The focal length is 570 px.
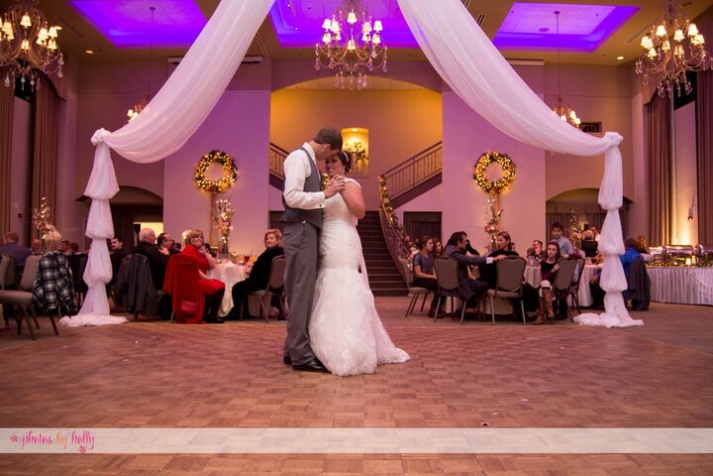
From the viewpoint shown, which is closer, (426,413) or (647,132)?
(426,413)

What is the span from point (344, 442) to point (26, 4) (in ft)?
27.4

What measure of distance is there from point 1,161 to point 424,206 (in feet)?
30.6

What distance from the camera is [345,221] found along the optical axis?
4.11 metres

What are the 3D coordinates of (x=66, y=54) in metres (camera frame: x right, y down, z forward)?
(-6.96, -4.41, 13.77)

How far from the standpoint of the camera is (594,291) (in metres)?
9.70

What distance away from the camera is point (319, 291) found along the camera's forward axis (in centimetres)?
401

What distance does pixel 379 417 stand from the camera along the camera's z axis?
2.79m

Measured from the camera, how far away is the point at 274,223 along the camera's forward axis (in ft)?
48.4

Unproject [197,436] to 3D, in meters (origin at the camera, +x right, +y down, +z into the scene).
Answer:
(-0.68, 0.85, 2.47)

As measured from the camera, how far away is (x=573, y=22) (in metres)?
12.7

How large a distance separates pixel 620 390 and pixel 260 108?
11.9 meters

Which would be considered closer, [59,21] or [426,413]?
[426,413]

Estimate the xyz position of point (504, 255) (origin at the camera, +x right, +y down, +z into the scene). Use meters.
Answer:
(1.85, 0.22, 7.17)

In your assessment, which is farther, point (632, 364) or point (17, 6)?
point (17, 6)

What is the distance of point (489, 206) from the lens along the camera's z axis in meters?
13.8

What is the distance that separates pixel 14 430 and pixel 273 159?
13.7 m

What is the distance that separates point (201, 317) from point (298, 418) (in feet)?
14.8

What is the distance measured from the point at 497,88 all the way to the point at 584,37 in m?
9.78

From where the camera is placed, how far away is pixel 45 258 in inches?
218

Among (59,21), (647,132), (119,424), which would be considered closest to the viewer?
(119,424)

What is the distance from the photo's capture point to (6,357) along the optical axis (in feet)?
14.4

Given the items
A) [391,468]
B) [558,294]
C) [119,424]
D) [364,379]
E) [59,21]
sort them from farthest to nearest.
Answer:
[59,21], [558,294], [364,379], [119,424], [391,468]
